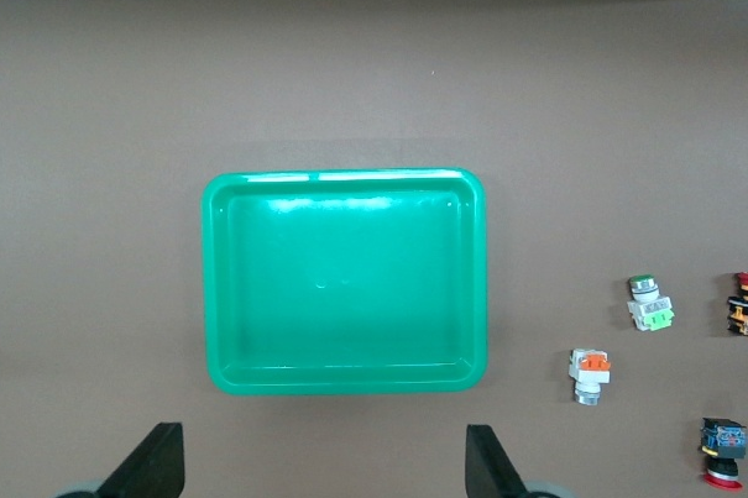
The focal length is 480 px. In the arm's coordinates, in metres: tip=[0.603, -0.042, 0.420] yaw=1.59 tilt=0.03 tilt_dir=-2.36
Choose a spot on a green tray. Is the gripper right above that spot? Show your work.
Green tray: pixel (345, 278)
Going straight down, the gripper lands at: (355, 280)
Offset right in the image ≈ -0.012 m
Offset up in the image ≈ 0.003 m
Image right, in the arm's axes = (cos(yaw), sin(yaw)) = (cos(1.59), sin(1.59)) = (-0.019, 1.000)
Image up, in the arm's axes = (-sin(yaw), cos(yaw)) = (-1.000, -0.019)
Move = offset right × image right + offset up × image up = -0.012 × (-0.019, 1.000) + 0.003 × (-1.000, -0.019) = (-0.003, -0.012) m
Goal = tip + move = (0.603, -0.042) + (-0.003, -0.012) = (0.600, -0.054) m
Length of the move = √((-0.003)² + (-0.012)²) = 0.012 m
Lined up (within 0.02 m)? 0.012 < 0.02, so yes
